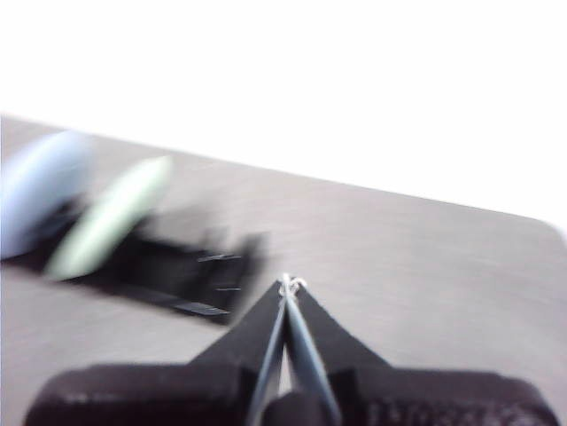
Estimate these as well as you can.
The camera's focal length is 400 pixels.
(1) Say the depth of pixel (202, 291).
Options: 1170 mm | 265 mm | 2457 mm | 557 mm
Solution: 557 mm
(2) Say the depth of the rack at (182, 267).
Options: 265 mm | 586 mm | 394 mm
Solution: 586 mm
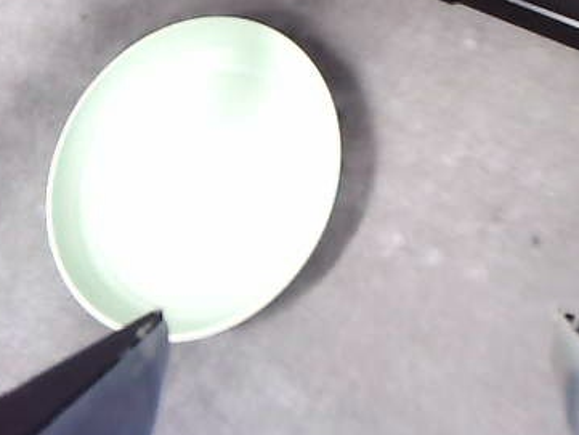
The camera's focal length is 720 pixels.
(3) Say the depth of the green plate at (193, 170).
Options: 982 mm | 1421 mm | 469 mm | 679 mm
Solution: 469 mm
(4) Say the depth of pixel (55, 283).
Options: 261 mm | 494 mm | 138 mm | 73 mm
Solution: 494 mm
